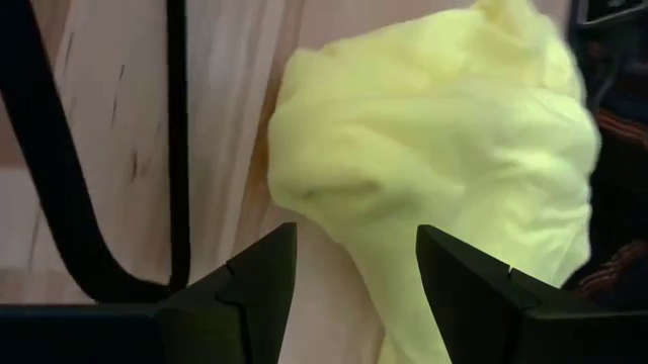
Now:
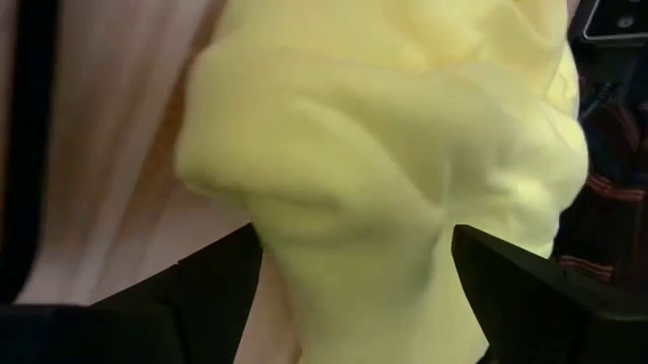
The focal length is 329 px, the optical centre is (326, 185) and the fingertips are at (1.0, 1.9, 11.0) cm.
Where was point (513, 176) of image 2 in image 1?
[518, 151]
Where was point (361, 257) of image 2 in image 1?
[401, 231]
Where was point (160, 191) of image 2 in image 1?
[257, 214]
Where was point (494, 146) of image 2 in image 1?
[486, 132]
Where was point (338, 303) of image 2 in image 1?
[394, 271]
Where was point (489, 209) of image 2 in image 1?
[503, 180]
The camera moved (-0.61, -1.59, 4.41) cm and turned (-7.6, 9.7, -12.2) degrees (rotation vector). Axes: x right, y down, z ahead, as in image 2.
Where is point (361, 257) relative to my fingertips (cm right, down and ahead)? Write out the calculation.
Match in image 1: (401, 231)
Lens distortion: small
With the camera's turn undone = (401, 231) rotated by (7.6, -9.7, 12.2) degrees = (337, 195)
Shift in y = 195 - 257 = -62 px
Pixels from centre = 195 - 185 = 10 px
Depth = (focal length × move down - pixels from centre × move ahead) / shift = (329 × (-1.59) - 10 × 4.41) / (-62) = (-523.11 - 44.1) / (-62) = -567.21 / (-62) = 9.1 cm
Right of the camera = (x - centre x) × depth / focal length = (361 - 326) × 9.1 / 329 = 1.0 cm
Down from the camera = (y - centre y) × depth / focal length = (257 - 185) × 9.1 / 329 = 2.0 cm
From the fingertips = (right, down, depth) - fingertips = (1.0, 2.0, 9.1) - (1.0, 1.9, 11.0) = (0.0, 0.1, -1.9) cm
Would closing now pinch that exact spot? yes
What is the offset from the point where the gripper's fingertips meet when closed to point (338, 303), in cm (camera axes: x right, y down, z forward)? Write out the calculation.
Match in image 1: (394, 271)
Lens distortion: small
With the camera's turn undone = (394, 271) rotated by (7.6, -9.7, 12.2) degrees = (322, 231)
Shift in y = 231 - 303 = -72 px
Pixels from centre = 231 - 185 = 46 px
Depth = (focal length × move down - pixels from centre × move ahead) / shift = (329 × (-1.59) - 46 × 4.41) / (-72) = (-523.11 - 202.86) / (-72) = -725.97 / (-72) = 10.1 cm
Right of the camera = (x - centre x) × depth / focal length = (338 - 326) × 10.1 / 329 = 0.4 cm
Down from the camera = (y - centre y) × depth / focal length = (303 - 185) × 10.1 / 329 = 3.6 cm
From the fingertips = (right, down, depth) - fingertips = (0.4, 3.6, 10.1) - (1.0, 1.9, 11.0) = (-0.6, 1.7, -0.9) cm
Would closing now pinch that exact spot? maybe
